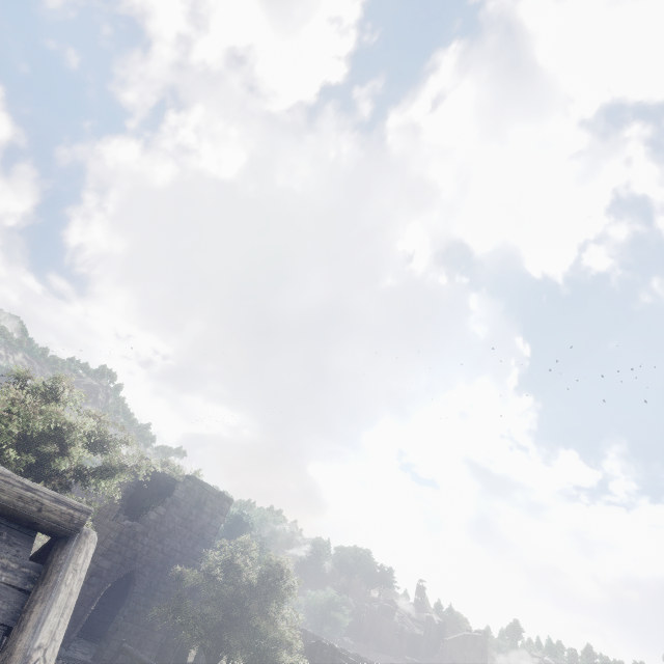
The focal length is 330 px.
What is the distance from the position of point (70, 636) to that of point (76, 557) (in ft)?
68.2

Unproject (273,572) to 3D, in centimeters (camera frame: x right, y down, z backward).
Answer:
(-310, 1269, -1755)

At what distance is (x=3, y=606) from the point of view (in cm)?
334

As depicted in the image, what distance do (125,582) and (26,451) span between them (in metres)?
17.3

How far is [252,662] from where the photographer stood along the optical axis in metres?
15.3

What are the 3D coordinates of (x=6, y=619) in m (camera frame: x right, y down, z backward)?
(-3.22, 2.85, -3.28)

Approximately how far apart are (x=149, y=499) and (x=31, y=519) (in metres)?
25.7

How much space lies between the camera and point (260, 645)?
15398 mm

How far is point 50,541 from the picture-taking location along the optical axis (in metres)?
4.45

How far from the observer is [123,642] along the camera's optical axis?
47.5 ft

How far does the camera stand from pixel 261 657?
15781 mm

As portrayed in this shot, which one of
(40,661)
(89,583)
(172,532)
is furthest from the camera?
(172,532)

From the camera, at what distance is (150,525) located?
20.6 meters

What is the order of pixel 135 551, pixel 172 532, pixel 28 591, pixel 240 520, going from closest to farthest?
pixel 28 591 → pixel 135 551 → pixel 172 532 → pixel 240 520

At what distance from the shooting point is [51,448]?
37.8 feet

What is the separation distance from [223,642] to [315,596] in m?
79.6

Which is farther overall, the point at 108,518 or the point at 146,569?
the point at 108,518

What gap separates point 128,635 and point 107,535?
5360mm

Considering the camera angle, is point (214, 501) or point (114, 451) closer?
point (114, 451)

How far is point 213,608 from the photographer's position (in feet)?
50.4

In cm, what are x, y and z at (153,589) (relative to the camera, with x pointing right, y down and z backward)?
(-1075, 1548, -1994)

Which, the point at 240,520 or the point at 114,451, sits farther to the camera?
the point at 240,520

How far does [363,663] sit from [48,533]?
3604cm
